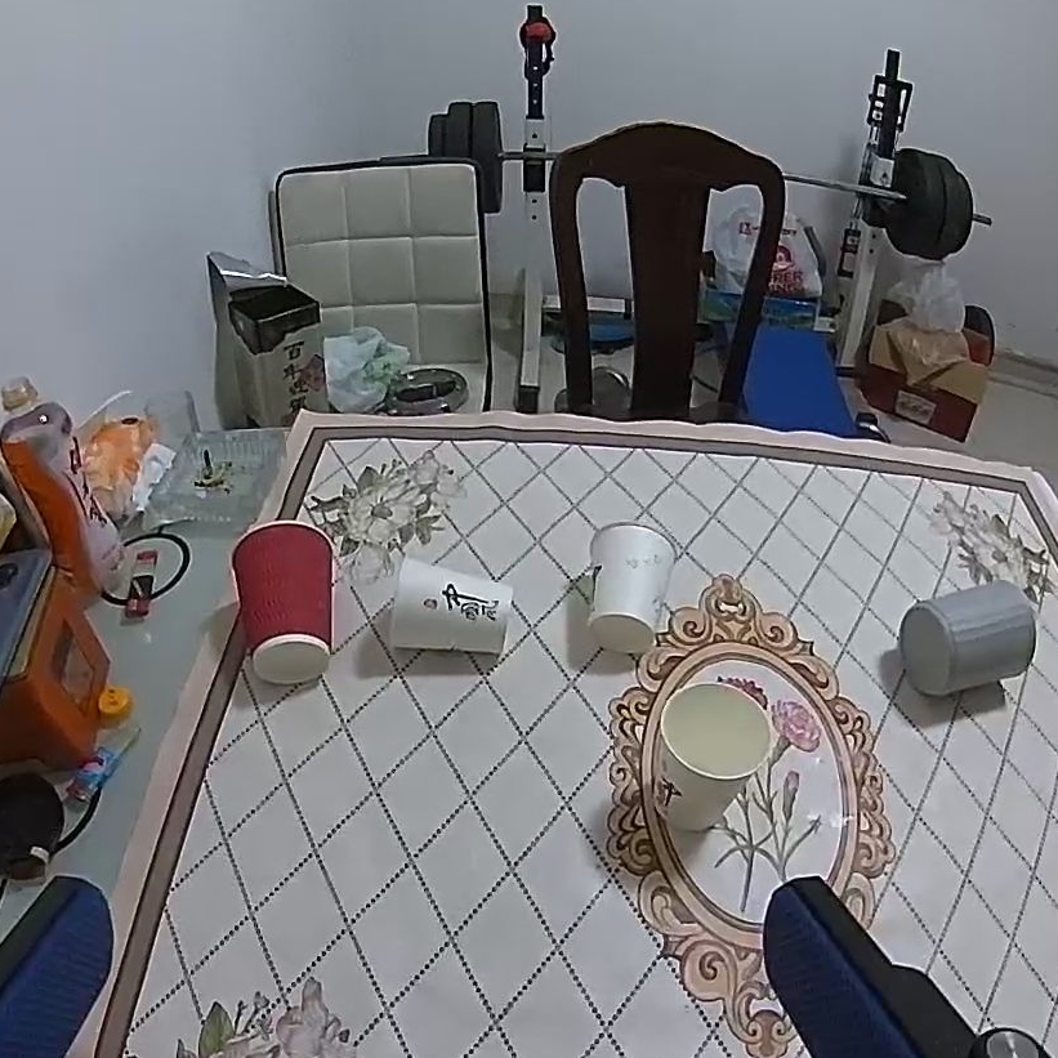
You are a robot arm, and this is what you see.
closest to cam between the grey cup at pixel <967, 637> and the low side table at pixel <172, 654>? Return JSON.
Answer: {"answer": "grey cup"}
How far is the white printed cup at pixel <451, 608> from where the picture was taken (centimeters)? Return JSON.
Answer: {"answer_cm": 58.3}
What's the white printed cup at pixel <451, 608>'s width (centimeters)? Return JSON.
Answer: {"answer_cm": 6.2}
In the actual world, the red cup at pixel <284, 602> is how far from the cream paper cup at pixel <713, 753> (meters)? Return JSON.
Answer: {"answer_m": 0.326}
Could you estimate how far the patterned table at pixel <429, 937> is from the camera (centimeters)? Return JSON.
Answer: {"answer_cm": 47.5}
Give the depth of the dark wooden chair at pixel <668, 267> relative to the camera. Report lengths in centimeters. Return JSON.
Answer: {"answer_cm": 121.2}
